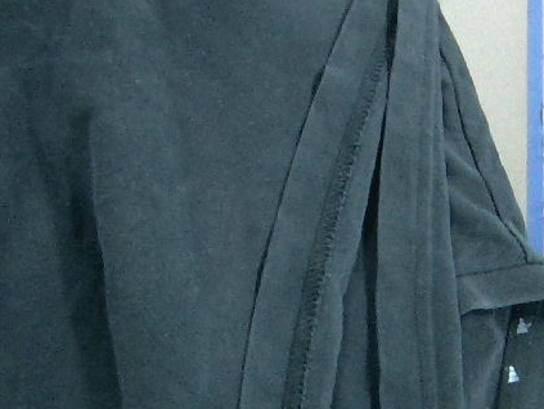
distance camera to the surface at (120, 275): 17.4 centimeters
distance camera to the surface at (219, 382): 18.8 centimeters
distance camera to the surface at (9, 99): 18.4 centimeters
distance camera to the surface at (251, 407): 19.0 centimeters
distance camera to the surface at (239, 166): 21.4 centimeters
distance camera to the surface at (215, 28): 21.9 centimeters
